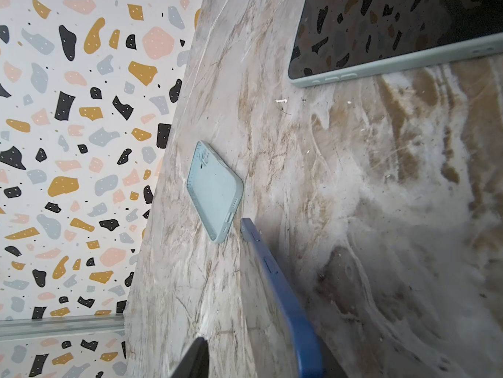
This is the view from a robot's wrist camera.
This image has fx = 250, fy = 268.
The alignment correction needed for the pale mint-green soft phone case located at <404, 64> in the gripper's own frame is 7 centimeters to the right and 9 centimeters up.
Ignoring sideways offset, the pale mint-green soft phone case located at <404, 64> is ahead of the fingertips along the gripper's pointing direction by 8 centimeters.
